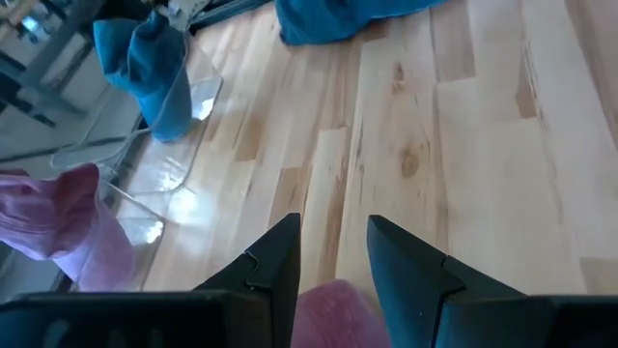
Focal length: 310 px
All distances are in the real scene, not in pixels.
The segment joining the spot at pixel (23,198) and the spot at pixel (448,208) has a length of 0.401 metres.
The straight-line distance between the spot at pixel (33,223) and the spot at pixel (279,290) is 0.355 metres.
The estimated depth of the spot at pixel (33,223) from the camera is 0.302 metres.
The photo places the spot at pixel (23,198) at a depth of 0.299 metres.
From the lens, the spot at pixel (577,320) is about 0.036 metres away.
The spot at pixel (517,156) has a depth from the camera of 0.273 metres.
